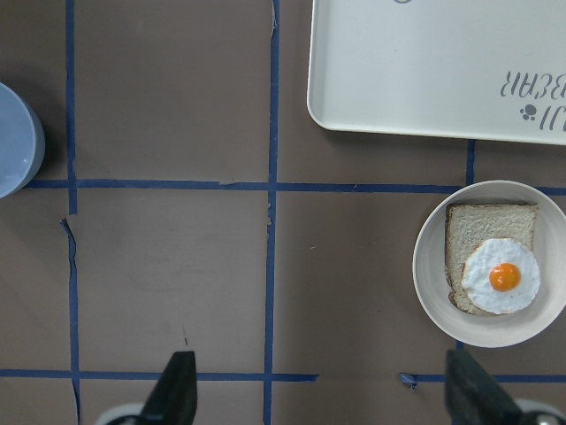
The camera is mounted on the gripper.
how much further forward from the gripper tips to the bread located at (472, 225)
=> 32.5 centimetres.
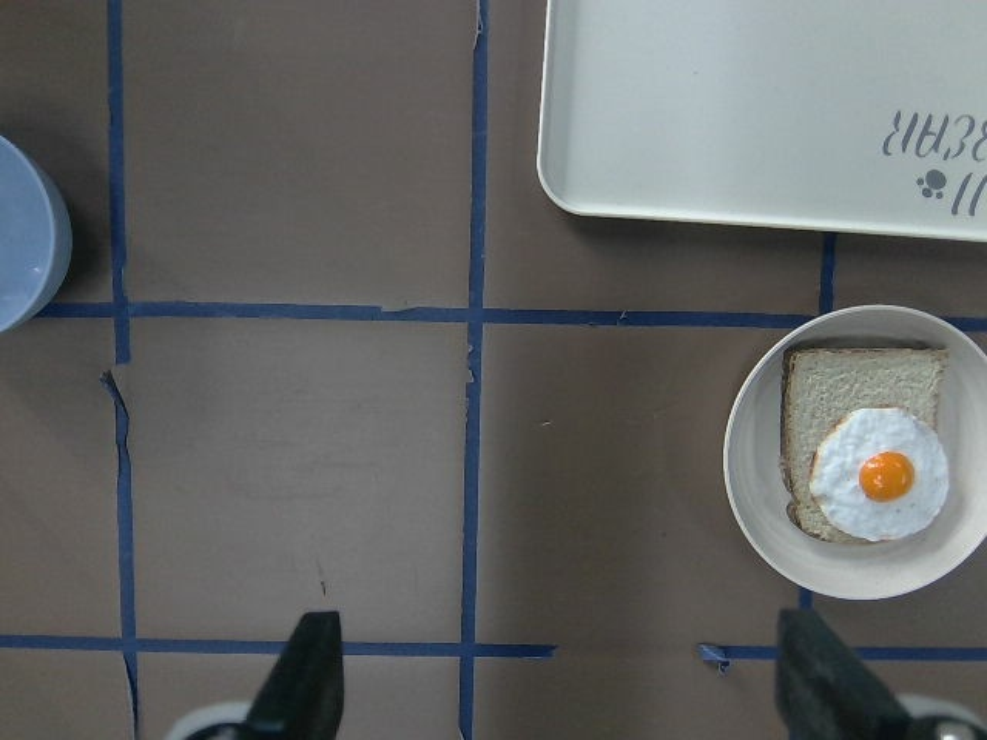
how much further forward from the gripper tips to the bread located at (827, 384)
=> 31.8 centimetres.
